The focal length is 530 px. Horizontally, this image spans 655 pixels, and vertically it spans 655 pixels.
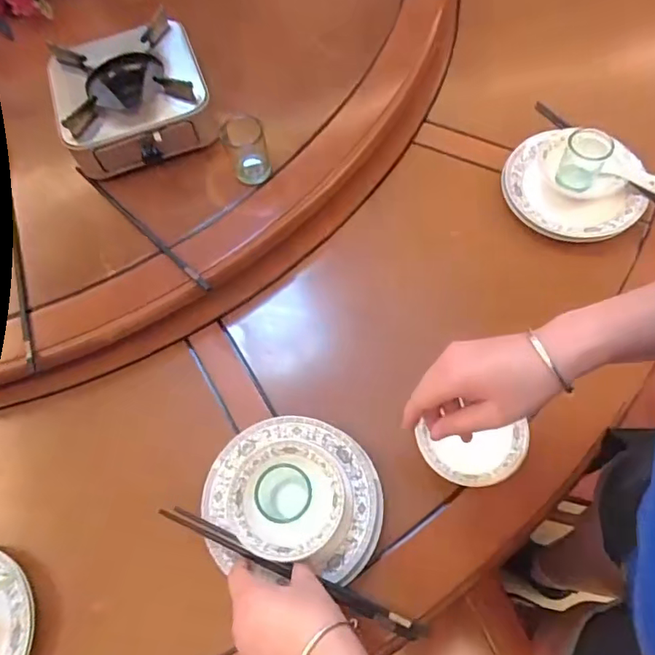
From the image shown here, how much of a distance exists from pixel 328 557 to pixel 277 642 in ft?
0.398

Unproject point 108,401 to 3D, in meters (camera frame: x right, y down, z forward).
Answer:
(-0.256, 0.087, 0.621)

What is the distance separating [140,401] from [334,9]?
38.53 inches

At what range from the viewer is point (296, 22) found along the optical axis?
47.26 inches

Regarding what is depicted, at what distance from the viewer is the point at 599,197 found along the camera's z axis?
0.629m

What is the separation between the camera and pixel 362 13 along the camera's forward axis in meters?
1.227

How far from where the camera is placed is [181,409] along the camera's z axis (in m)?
0.650

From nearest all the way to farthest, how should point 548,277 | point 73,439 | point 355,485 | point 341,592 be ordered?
point 341,592 < point 355,485 < point 73,439 < point 548,277

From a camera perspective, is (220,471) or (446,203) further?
(446,203)

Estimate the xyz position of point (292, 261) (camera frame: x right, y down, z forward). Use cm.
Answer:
(-4.4, -8.3, 66.4)

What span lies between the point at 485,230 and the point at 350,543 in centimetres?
41.9

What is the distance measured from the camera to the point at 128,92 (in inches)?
27.00

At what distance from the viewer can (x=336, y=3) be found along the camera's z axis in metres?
1.149

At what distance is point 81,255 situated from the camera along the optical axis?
0.637 m

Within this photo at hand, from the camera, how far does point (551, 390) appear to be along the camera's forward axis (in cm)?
39.4

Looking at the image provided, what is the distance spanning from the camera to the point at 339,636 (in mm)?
378

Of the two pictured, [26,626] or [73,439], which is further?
[73,439]

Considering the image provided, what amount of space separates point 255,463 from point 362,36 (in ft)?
3.819

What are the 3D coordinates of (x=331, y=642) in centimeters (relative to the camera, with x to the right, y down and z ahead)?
(0.3, 22.3, 37.2)

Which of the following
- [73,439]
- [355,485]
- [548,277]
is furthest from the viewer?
[548,277]

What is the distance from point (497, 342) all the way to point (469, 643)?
677 mm

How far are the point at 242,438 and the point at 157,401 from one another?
0.145 metres

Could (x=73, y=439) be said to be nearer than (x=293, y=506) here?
No
